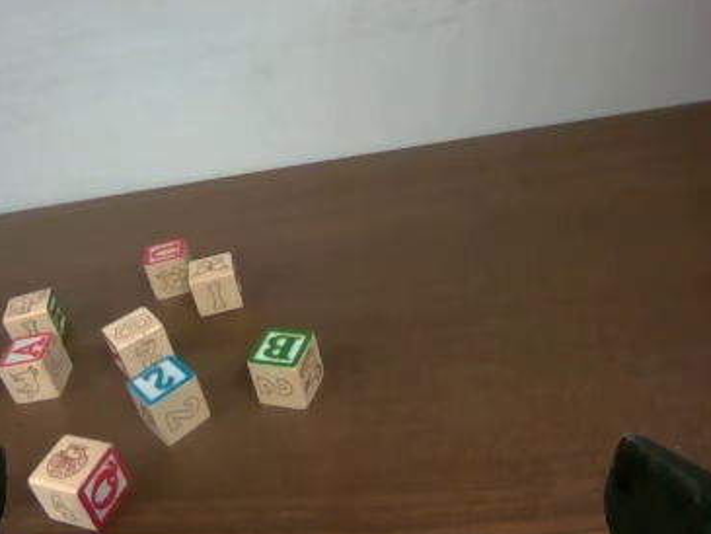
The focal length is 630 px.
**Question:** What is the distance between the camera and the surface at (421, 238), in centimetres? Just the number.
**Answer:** 47.4

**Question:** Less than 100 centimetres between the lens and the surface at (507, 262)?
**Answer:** Yes.

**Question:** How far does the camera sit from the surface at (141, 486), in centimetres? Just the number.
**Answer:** 31.6

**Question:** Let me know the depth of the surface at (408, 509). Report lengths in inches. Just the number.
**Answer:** 11.2

